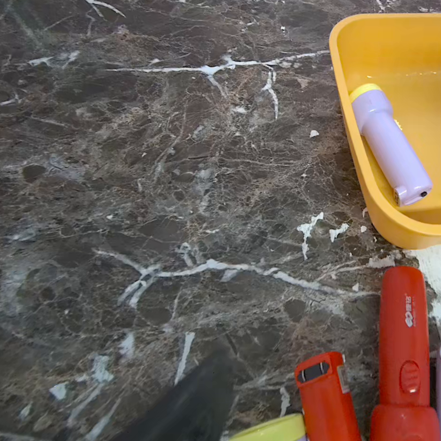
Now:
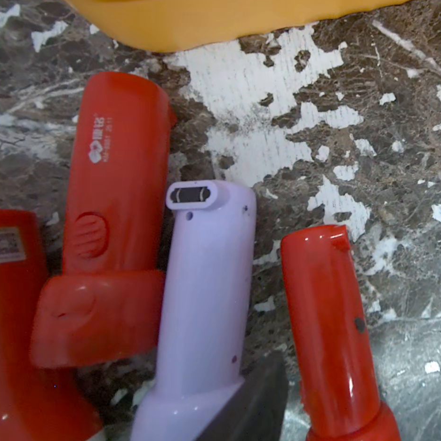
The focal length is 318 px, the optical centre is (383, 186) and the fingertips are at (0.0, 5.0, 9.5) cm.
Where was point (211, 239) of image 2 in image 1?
out of view
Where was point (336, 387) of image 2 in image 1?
out of view
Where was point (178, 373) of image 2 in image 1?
out of view
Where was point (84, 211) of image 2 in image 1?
[405, 359]
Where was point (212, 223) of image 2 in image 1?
out of view
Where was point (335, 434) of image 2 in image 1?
out of view
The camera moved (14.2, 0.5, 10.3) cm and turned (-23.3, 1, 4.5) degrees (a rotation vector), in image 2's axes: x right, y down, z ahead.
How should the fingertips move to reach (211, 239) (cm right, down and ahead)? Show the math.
Match in image 1: out of view, so can't triangulate
Estimated depth: about 14.3 cm
Right of the camera = (x - centre x) * depth / focal length = (211 - 383) * 14.3 / 318 = -7.7 cm
Down from the camera = (y - centre y) * depth / focal length = (239 - 186) * 14.3 / 318 = 2.4 cm
Offset = (right, down, depth) - fingertips = (-7.7, 2.4, 14.3) - (0.0, 5.0, 9.5) = (-7.7, -2.6, 4.8) cm
If I closed now, would that point be between the fingertips? no
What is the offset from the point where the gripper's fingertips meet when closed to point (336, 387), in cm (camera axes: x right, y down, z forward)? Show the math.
Match in image 1: out of view, so can't triangulate
Estimated depth: about 14.3 cm
Right of the camera: about -2.1 cm
Down from the camera: about 8.5 cm
Offset = (right, down, depth) - fingertips = (-2.1, 8.5, 14.3) - (0.0, 5.0, 9.5) = (-2.1, 3.5, 4.8) cm
If I closed now, would that point be between the fingertips? no
